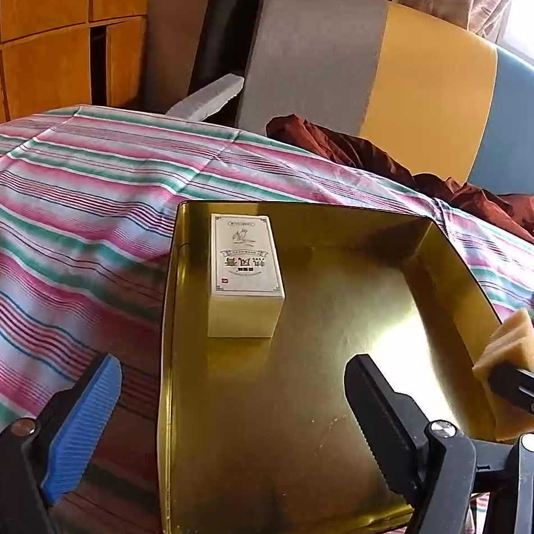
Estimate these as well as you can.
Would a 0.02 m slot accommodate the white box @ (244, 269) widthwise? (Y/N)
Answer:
N
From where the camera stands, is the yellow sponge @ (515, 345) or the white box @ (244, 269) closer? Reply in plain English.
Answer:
Depth-wise, of the yellow sponge @ (515, 345) and the white box @ (244, 269), the nearer is the yellow sponge.
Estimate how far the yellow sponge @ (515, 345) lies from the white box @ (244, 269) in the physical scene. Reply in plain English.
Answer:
Measured point to point, the white box @ (244, 269) and the yellow sponge @ (515, 345) are 191 mm apart.
